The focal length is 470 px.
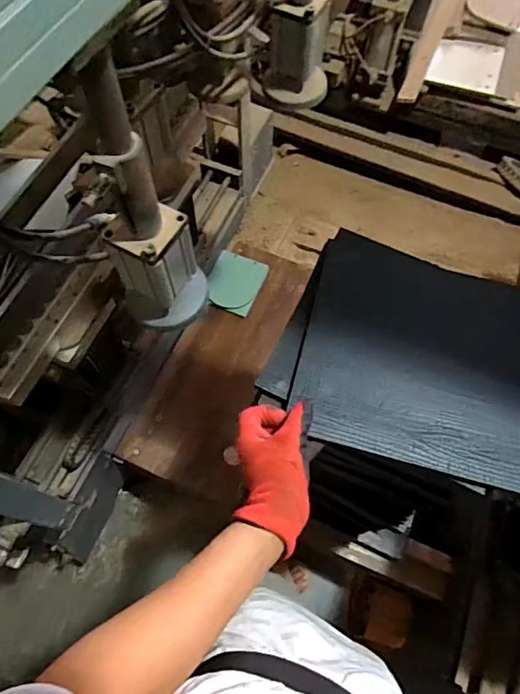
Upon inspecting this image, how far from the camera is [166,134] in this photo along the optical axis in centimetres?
60.6

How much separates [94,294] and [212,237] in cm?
51.4

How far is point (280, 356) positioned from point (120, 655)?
1.122 ft

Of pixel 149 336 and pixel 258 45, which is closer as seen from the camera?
pixel 258 45

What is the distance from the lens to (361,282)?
665mm

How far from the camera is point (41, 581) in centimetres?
127.7

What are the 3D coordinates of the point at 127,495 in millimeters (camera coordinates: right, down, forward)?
(-391, 438, 1399)

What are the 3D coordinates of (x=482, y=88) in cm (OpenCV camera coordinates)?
(80.8, -93.8, 172.5)

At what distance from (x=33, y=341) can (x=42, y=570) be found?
832 mm

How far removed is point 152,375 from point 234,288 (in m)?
0.337

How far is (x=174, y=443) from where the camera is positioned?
1188mm

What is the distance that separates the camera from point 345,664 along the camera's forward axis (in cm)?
45.5

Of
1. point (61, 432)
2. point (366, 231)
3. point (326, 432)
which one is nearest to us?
point (326, 432)

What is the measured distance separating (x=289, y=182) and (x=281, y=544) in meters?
1.746

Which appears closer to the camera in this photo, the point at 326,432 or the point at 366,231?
the point at 326,432

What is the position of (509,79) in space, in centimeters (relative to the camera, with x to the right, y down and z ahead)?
(90.9, -97.3, 173.0)

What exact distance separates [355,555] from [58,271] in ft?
2.887

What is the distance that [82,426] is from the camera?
39.49 inches

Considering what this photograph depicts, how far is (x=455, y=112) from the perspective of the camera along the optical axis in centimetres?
185.2

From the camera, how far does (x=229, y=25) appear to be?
0.631m

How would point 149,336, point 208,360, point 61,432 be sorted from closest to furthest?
point 61,432
point 149,336
point 208,360

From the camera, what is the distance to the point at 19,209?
0.726 metres
